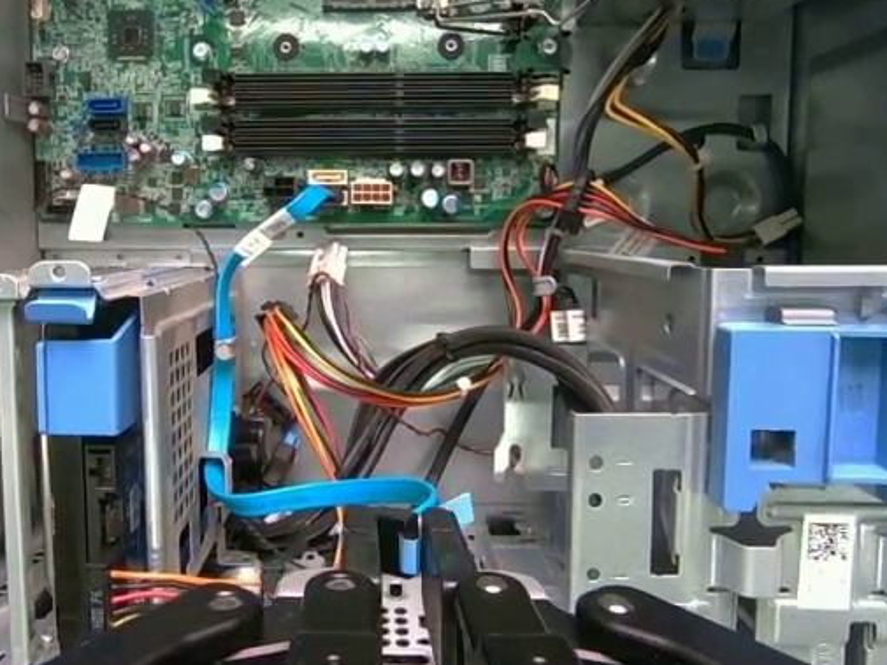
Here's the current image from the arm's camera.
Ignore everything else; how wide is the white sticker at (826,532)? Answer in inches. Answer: 0.5
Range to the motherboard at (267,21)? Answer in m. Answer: 0.318
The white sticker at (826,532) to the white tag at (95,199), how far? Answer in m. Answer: 0.261
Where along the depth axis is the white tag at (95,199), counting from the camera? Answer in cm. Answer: 27.2
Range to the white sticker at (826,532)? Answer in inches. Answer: 7.0
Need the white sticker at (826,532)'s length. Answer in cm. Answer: 2.6
